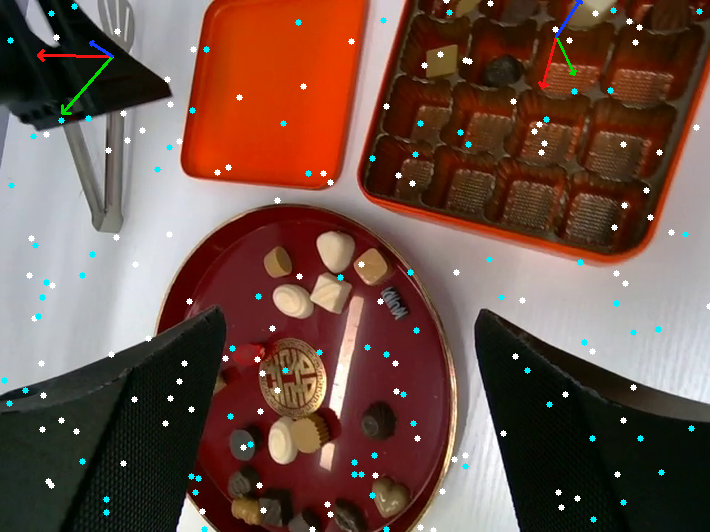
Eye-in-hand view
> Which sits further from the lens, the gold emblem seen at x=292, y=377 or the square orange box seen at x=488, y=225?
The gold emblem.
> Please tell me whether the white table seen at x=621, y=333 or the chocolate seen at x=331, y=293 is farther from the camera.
The chocolate.
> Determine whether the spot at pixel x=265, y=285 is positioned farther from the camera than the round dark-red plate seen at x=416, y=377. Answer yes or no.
Yes.
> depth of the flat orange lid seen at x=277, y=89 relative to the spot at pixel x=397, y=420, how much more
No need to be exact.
Approximately 7cm.
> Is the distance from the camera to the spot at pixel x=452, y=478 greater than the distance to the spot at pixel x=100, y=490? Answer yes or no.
Yes.
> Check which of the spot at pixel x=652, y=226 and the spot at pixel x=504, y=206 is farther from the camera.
The spot at pixel x=504, y=206.
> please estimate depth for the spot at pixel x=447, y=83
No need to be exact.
Approximately 29cm.
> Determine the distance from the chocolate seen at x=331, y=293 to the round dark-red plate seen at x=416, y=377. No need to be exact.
Approximately 9cm.
